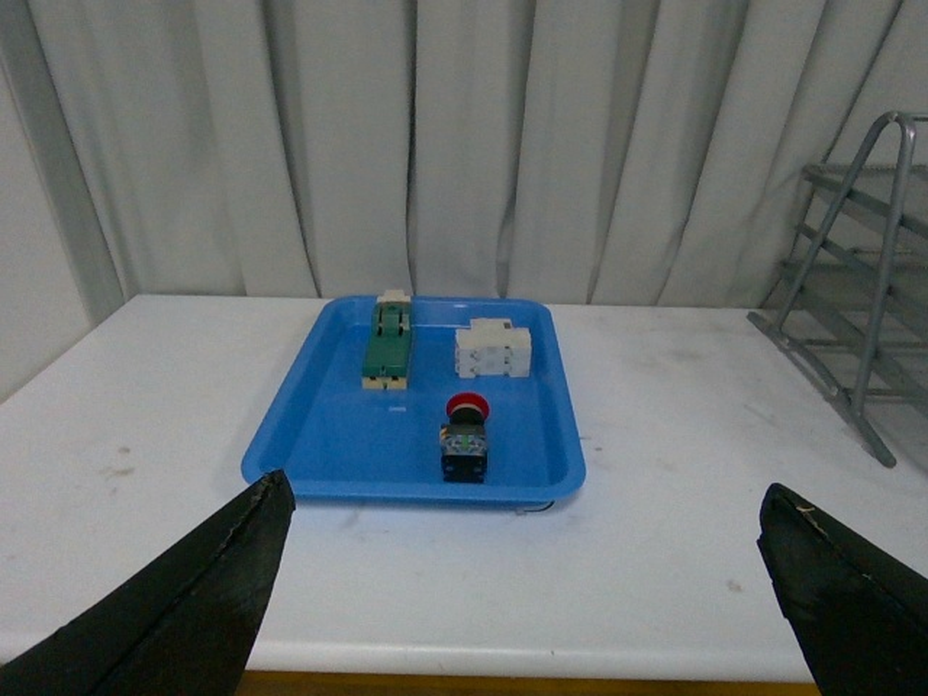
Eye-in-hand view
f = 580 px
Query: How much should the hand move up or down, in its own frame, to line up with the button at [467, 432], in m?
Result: down by 0.217
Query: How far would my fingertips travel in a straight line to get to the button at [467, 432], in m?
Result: 0.368
